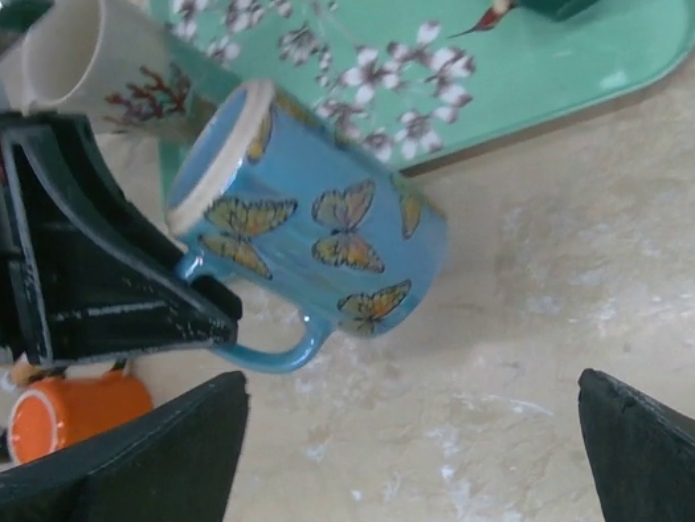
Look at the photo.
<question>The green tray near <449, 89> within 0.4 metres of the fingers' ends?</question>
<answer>yes</answer>
